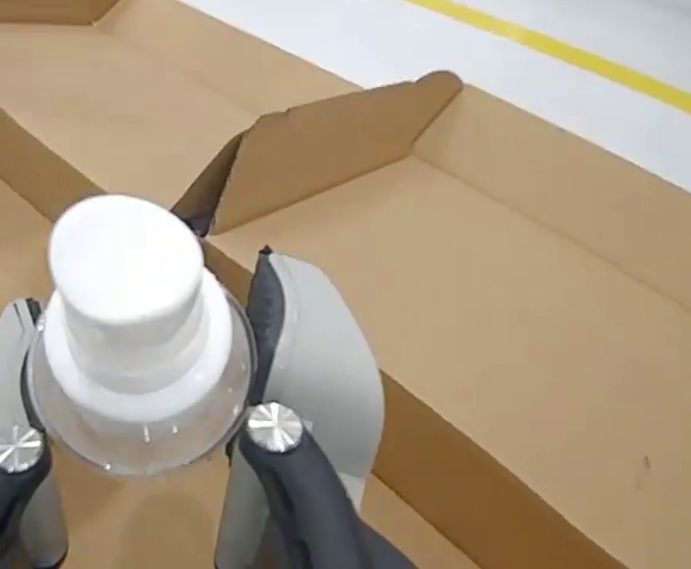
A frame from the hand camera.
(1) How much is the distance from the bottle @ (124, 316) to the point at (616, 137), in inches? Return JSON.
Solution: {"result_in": 65.1}
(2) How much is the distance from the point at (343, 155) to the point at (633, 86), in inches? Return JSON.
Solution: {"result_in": 64.3}
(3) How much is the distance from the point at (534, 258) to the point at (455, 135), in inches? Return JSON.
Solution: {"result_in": 4.4}
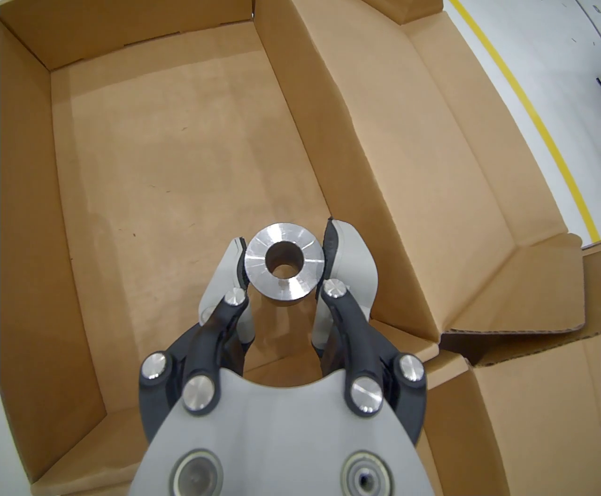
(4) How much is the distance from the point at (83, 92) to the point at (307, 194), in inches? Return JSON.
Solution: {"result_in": 8.6}
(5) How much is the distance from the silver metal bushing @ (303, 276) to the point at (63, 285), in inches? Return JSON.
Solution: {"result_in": 6.7}
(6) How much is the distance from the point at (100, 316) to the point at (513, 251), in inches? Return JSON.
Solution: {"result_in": 14.5}
